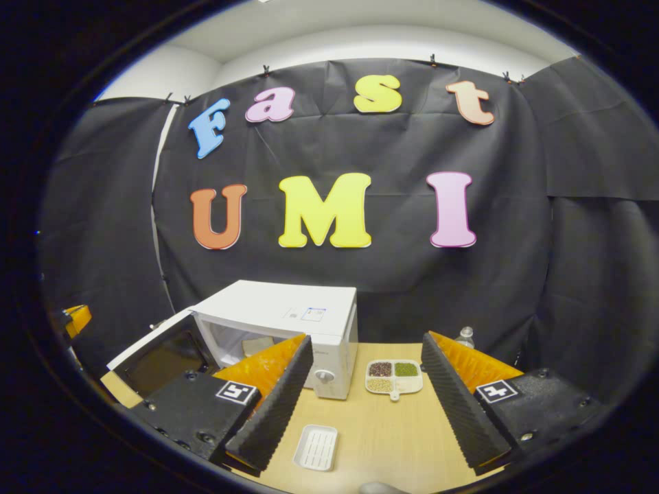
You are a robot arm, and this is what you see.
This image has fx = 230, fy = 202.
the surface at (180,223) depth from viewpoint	95.1 cm
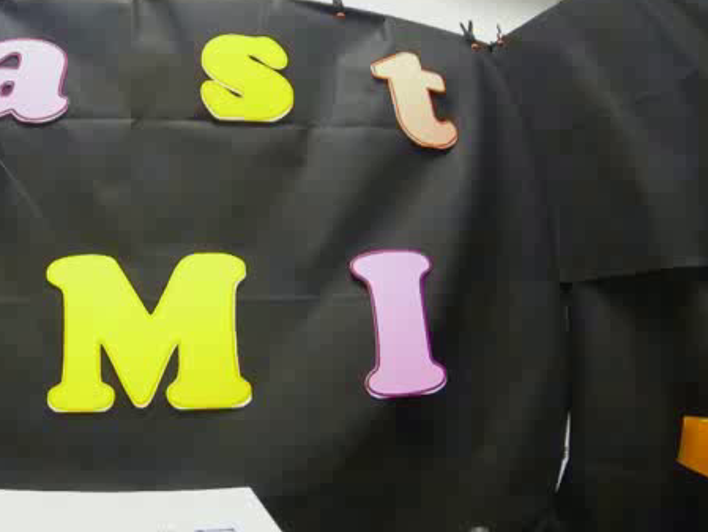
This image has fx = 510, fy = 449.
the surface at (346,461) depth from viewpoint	84.7 cm
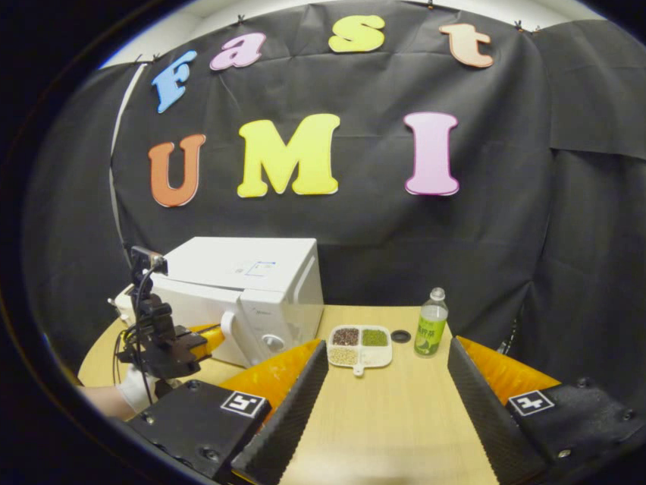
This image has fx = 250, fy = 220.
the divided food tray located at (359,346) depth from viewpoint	54.5 cm
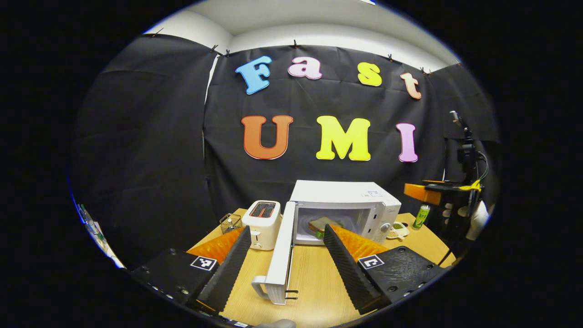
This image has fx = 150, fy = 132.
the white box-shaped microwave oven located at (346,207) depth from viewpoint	45.2 cm
